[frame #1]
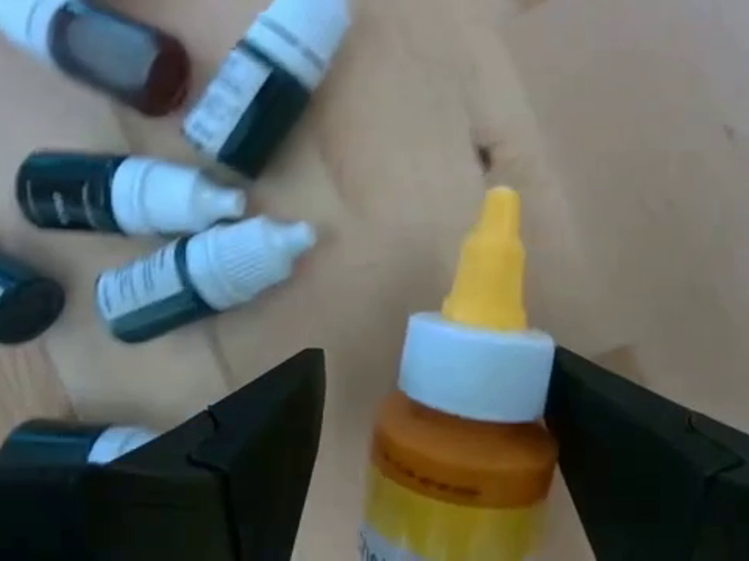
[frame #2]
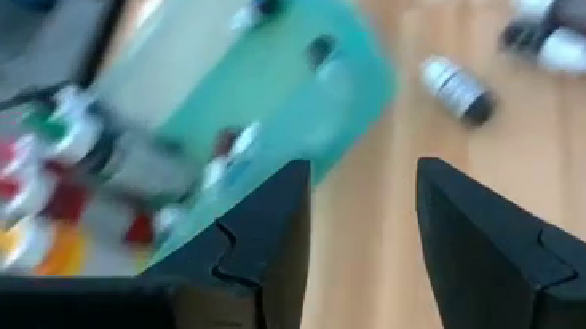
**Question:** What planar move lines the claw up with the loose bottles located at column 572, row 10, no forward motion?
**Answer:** right 11.2 cm, up 0.9 cm

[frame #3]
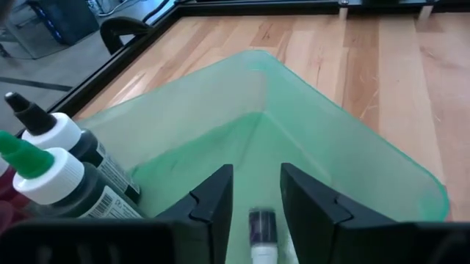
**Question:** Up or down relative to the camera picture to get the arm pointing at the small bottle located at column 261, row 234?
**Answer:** down

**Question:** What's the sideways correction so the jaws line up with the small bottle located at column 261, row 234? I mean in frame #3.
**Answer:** right 0.6 cm

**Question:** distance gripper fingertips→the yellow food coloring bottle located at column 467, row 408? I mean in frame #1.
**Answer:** 2.6 cm

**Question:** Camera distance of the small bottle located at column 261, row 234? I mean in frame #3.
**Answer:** 15.4 cm

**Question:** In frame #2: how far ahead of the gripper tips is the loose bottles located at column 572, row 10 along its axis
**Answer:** 15.2 cm

